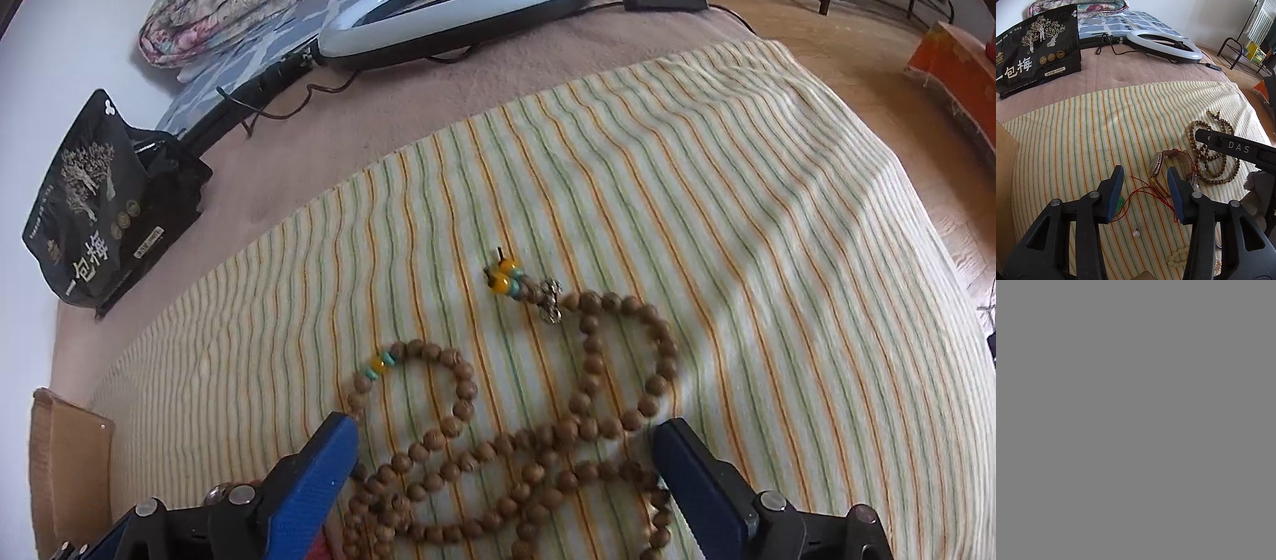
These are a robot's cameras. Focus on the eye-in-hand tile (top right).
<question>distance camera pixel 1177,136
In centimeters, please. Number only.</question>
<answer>19.0</answer>
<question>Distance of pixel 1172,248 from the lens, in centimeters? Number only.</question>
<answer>11.8</answer>
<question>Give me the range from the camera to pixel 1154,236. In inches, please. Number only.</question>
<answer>4.9</answer>
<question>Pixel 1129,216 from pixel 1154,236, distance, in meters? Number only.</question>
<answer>0.039</answer>
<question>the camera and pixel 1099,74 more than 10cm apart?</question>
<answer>Yes</answer>
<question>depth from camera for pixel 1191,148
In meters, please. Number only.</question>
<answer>0.183</answer>
